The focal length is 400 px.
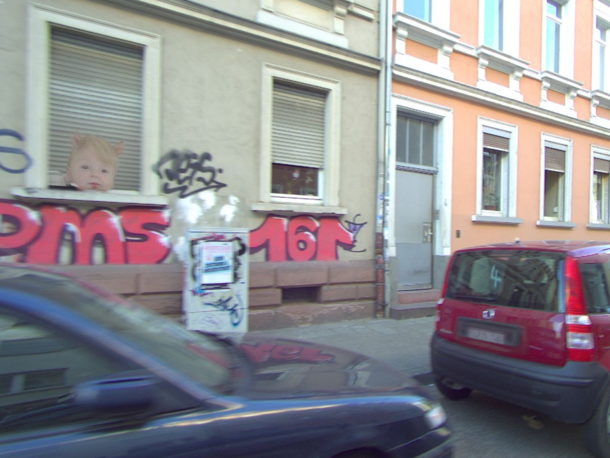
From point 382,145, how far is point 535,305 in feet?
12.4

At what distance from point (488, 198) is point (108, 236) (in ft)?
25.1

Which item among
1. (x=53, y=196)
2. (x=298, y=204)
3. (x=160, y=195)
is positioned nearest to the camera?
(x=53, y=196)

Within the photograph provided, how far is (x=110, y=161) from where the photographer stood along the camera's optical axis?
18.8ft

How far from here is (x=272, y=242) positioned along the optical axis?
19.7 feet

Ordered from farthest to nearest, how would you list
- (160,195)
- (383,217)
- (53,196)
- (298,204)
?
1. (383,217)
2. (298,204)
3. (160,195)
4. (53,196)

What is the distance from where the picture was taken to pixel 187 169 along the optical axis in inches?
213

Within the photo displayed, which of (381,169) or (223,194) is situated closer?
(223,194)

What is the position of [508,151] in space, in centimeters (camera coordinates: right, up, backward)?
(452, 166, -857)

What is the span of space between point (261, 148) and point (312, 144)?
0.99m

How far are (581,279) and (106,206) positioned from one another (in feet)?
16.5

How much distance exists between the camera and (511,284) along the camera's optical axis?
410 centimetres

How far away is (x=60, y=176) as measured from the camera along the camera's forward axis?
502cm

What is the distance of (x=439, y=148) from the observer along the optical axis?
7.68m

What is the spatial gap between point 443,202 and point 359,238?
213cm

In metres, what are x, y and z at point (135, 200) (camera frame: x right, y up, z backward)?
(-2.09, 0.34, -5.11)

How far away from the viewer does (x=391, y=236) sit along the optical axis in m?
7.04

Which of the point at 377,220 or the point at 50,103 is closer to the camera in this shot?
the point at 50,103

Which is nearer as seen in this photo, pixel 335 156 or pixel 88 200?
pixel 88 200

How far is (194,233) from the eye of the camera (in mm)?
4998

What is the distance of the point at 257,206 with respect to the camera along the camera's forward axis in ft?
19.0

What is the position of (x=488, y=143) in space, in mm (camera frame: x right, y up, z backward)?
(3933, 1761, -8297)

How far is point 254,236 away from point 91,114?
8.18 ft
